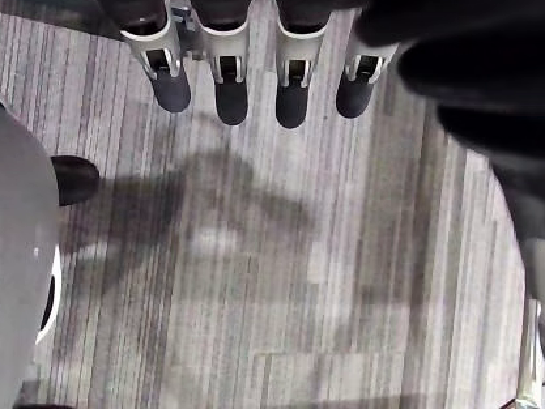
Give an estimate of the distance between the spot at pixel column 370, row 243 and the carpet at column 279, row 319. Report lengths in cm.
21.1 cm
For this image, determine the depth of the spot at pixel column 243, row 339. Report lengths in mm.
628 mm
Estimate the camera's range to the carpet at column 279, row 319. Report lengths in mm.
648 mm
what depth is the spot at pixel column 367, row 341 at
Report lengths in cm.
70.3 cm
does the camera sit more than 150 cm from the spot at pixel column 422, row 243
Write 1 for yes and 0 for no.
0
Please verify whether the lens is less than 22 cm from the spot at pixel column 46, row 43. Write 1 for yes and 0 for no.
0
